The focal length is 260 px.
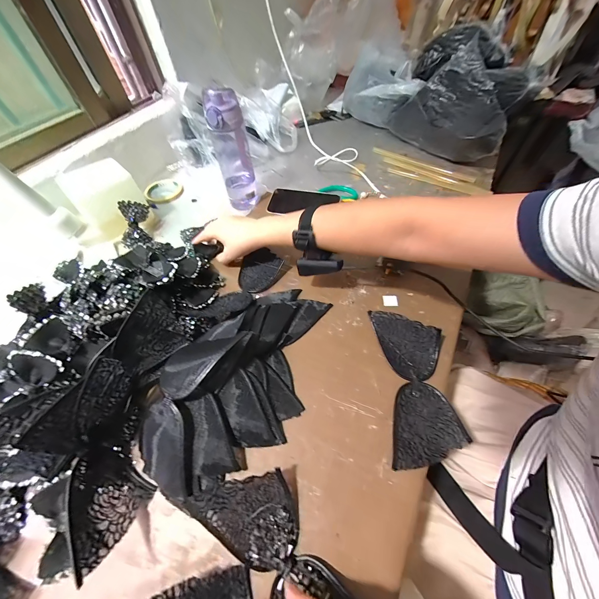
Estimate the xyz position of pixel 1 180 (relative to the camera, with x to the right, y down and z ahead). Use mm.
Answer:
(-498, -199, 438)

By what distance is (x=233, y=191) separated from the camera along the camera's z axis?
1.918 ft

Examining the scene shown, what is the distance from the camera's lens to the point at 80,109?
22.76 inches

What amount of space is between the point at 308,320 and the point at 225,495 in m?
0.24

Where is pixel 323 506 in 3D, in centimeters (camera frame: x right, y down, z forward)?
(2.7, 23.3, 29.5)

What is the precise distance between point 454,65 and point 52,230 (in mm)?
932

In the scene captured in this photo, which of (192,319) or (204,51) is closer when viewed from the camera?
(192,319)

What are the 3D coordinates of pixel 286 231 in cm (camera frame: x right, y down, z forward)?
(-2.0, -10.2, 39.4)

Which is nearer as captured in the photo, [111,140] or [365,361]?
[365,361]

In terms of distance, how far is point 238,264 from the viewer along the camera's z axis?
511 millimetres

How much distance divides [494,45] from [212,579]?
1.16 m

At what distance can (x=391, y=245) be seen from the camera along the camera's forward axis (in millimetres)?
322

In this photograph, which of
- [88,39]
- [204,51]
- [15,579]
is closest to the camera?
[15,579]

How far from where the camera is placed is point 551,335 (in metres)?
1.05

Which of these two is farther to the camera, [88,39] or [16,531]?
[88,39]

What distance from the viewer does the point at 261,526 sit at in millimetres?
280

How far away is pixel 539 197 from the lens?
0.749 ft

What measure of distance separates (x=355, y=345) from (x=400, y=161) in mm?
549

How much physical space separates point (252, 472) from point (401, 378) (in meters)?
0.23

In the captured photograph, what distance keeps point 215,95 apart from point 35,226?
1.299 ft

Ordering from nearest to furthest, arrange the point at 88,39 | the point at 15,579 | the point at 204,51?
the point at 15,579
the point at 88,39
the point at 204,51

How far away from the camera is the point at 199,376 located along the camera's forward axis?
31.1cm

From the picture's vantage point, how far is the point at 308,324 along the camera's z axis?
0.42 metres
